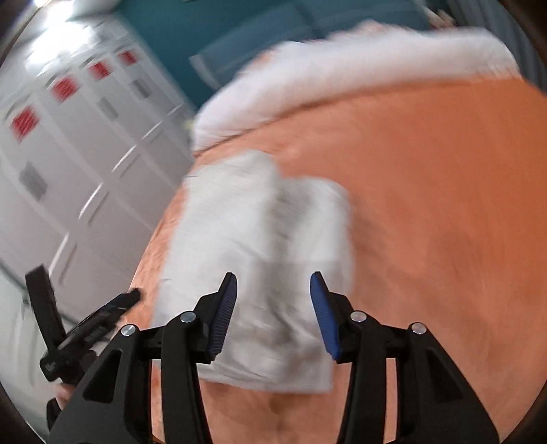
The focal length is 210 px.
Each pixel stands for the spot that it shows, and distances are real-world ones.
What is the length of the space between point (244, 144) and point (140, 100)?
1.430m

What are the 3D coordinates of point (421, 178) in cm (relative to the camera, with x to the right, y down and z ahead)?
(21.8, -6.8, 25.6)

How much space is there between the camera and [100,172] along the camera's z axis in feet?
3.290

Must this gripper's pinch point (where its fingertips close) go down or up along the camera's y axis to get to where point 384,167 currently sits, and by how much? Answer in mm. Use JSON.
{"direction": "up", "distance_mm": 131}

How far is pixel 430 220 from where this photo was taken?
0.213 m

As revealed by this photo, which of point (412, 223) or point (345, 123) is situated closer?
point (412, 223)

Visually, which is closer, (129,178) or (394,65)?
(394,65)

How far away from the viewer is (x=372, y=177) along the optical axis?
1.011 ft

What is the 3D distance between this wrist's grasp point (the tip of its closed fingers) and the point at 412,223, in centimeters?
20.2

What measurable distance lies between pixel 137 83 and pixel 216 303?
2106mm

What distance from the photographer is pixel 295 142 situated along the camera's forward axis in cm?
51.6

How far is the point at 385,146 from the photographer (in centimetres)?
33.8

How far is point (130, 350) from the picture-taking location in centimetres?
5.5

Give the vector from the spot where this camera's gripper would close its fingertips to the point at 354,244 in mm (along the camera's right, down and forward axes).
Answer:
(100, -10, 126)

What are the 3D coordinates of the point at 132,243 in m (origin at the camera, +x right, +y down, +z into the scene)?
(-0.948, 0.131, 1.175)

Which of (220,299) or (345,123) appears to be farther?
(345,123)

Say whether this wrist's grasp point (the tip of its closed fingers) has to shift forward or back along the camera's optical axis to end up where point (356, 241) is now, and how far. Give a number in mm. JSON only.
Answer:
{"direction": "forward", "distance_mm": 128}

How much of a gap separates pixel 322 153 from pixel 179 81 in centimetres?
202.9

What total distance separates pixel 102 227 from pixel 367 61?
1570mm

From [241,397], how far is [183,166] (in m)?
1.857

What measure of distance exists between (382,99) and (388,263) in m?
0.491

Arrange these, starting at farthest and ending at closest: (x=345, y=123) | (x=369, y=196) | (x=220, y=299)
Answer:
1. (x=345, y=123)
2. (x=369, y=196)
3. (x=220, y=299)

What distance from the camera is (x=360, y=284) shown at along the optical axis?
223mm

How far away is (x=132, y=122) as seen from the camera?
124.9 cm

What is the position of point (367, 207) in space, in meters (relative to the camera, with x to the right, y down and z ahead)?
(0.130, -0.024, 0.280)

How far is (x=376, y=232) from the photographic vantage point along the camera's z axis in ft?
0.821

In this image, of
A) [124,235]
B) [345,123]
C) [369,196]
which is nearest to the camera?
[369,196]
